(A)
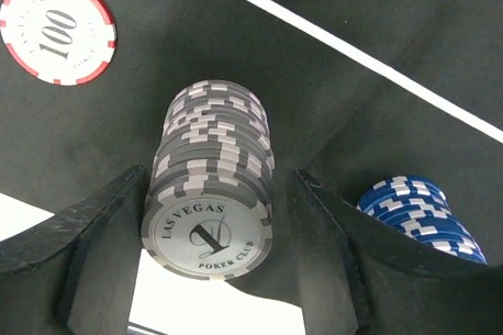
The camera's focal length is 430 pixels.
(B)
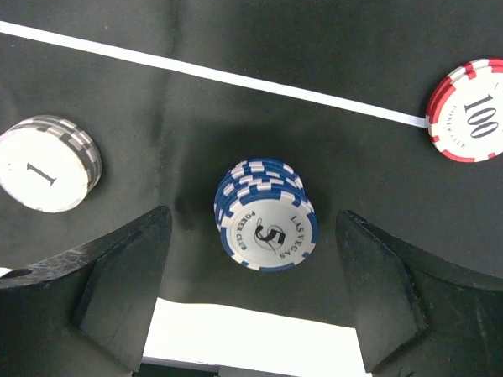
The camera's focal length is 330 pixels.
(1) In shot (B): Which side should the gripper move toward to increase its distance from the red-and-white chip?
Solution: Left
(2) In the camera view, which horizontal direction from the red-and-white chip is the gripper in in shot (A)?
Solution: Right
